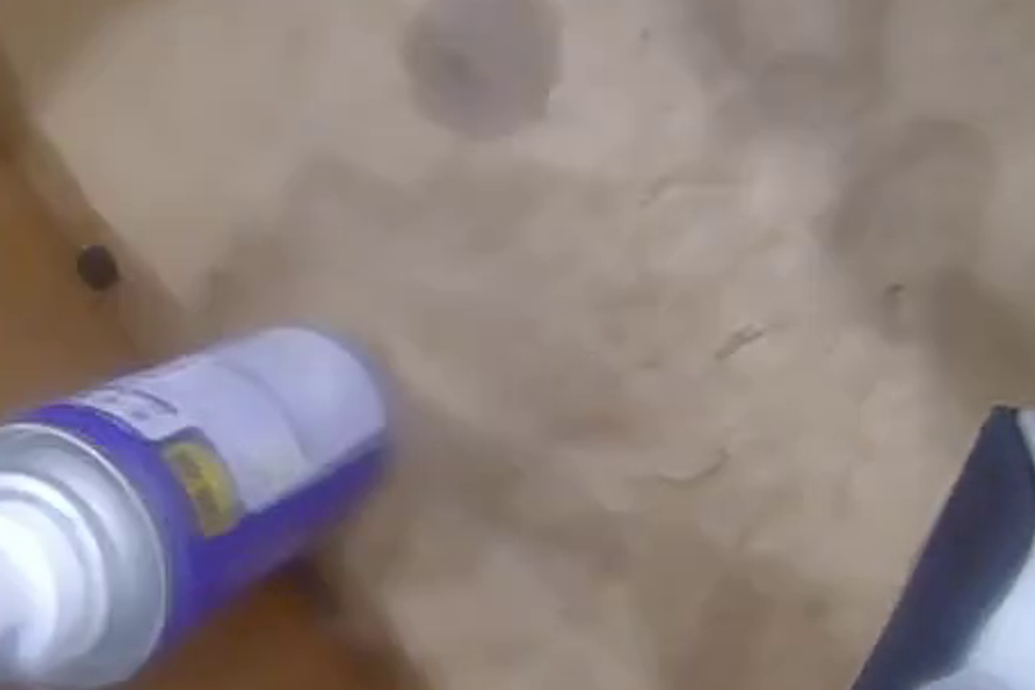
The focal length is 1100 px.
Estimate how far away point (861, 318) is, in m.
0.197
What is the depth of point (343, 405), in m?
0.225
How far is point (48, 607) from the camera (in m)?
0.154
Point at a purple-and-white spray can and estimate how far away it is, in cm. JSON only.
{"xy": [178, 516], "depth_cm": 16.8}
